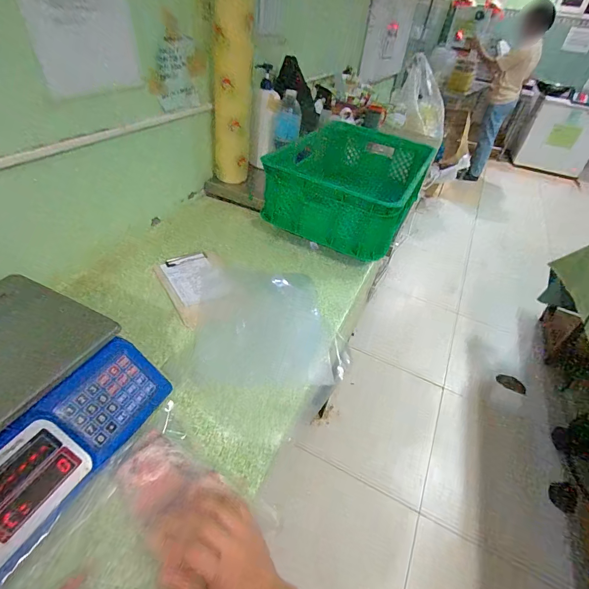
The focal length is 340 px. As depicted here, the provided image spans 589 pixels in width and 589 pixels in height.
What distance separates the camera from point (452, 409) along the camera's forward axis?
1495 millimetres

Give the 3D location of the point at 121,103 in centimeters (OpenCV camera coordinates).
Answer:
(-38.5, -42.4, 76.5)

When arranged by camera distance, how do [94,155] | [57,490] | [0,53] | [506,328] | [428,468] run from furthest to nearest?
[506,328]
[428,468]
[94,155]
[0,53]
[57,490]

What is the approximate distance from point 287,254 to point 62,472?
636 mm

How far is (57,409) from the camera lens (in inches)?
17.19

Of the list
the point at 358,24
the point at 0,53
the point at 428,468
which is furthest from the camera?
the point at 358,24

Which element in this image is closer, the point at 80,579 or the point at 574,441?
the point at 80,579

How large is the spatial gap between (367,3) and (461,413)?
2.009 metres

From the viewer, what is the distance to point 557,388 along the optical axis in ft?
5.088

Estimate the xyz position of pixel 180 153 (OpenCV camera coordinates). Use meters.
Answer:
(-0.314, -0.389, 0.951)

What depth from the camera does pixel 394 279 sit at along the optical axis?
2070 mm

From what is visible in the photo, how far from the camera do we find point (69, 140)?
0.688 meters

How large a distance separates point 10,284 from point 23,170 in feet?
0.782

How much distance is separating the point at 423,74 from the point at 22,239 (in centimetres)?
251.1

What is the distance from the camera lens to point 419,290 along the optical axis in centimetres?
201.8

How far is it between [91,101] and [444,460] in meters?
1.624

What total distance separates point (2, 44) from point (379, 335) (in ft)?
6.084

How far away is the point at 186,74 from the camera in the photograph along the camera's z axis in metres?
0.853

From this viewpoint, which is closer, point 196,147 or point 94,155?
point 94,155

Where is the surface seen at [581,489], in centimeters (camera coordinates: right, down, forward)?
(105.3, 71.7, 126.3)

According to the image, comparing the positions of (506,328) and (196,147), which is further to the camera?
(506,328)

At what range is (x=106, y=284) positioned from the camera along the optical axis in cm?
73.3

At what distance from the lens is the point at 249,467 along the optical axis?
0.498m
